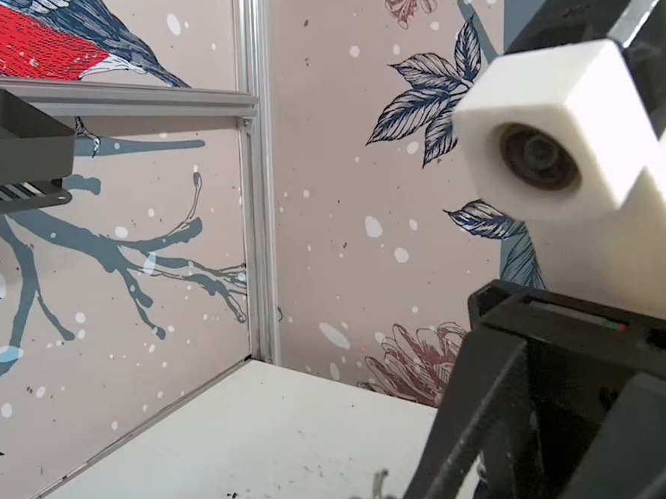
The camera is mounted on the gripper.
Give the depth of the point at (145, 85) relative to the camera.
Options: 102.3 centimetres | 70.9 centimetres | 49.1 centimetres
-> 70.9 centimetres
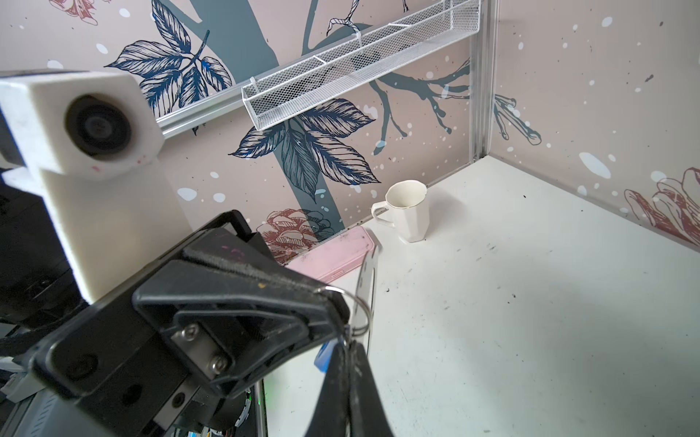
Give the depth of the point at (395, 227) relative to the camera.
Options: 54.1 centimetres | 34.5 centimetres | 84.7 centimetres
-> 54.1 centimetres
